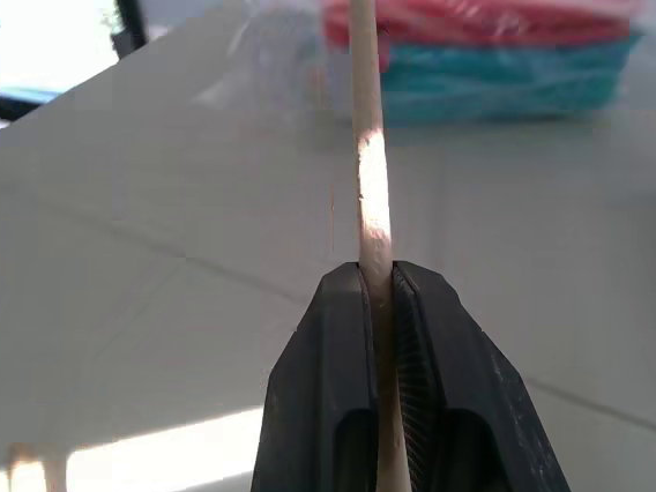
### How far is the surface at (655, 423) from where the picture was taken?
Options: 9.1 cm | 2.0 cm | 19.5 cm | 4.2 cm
19.5 cm

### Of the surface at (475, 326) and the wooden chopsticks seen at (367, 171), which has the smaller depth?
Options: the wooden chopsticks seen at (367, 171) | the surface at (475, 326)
the surface at (475, 326)

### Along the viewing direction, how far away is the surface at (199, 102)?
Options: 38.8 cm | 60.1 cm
38.8 cm

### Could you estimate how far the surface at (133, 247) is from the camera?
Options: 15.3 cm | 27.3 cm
27.3 cm

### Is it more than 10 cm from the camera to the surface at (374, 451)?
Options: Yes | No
No

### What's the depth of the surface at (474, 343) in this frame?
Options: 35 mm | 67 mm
67 mm

